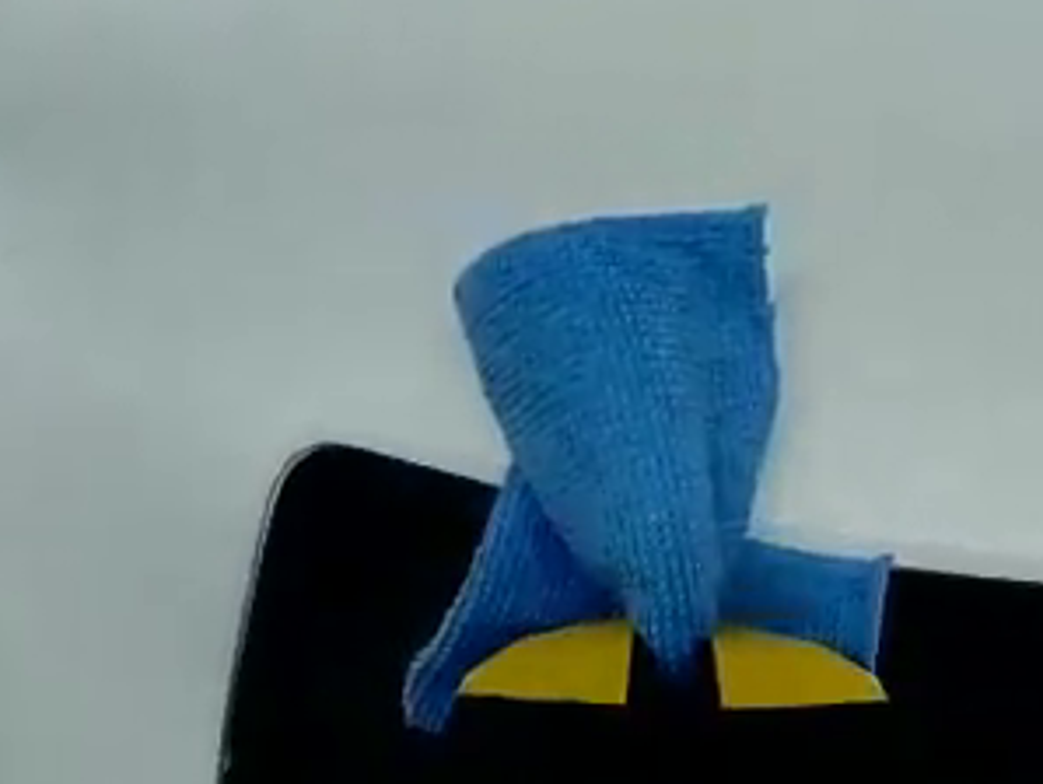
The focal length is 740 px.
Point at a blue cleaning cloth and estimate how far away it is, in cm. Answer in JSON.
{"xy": [617, 334], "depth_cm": 11.2}
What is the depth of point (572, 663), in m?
0.091
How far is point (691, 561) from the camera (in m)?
0.101
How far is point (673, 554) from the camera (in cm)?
10.1
